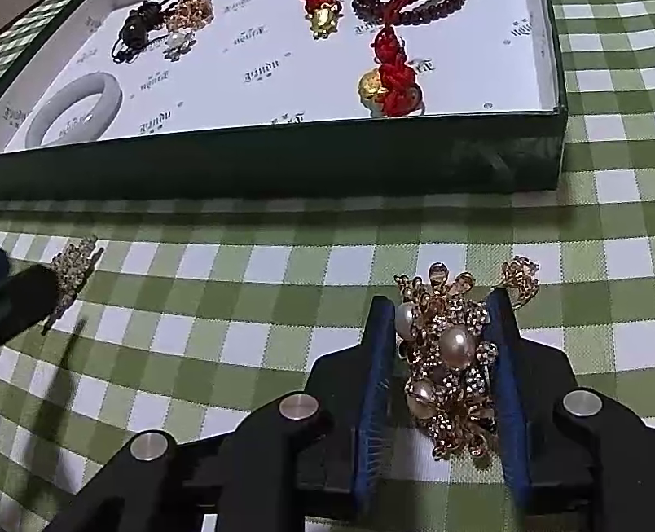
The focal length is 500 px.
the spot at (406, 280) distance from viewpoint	0.142 m
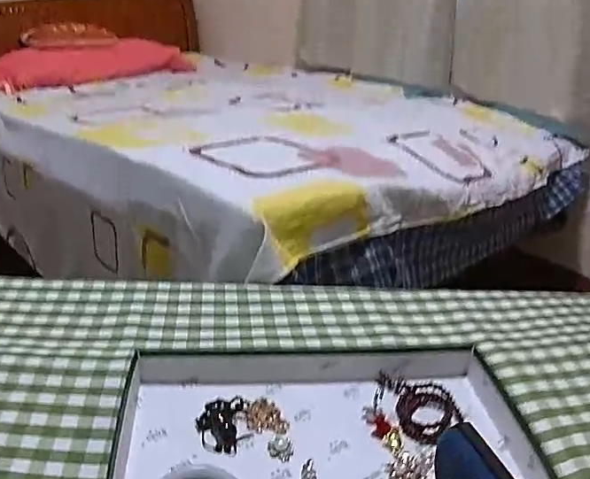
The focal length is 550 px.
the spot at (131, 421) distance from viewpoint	0.423 m
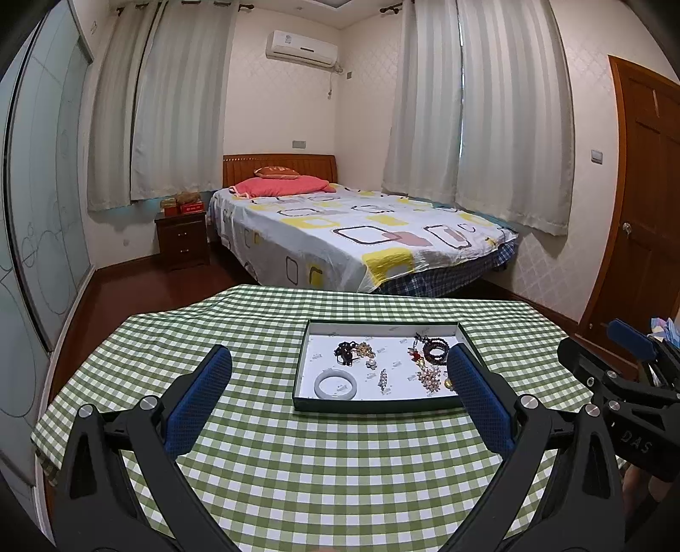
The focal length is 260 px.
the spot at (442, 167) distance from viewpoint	1.856 m
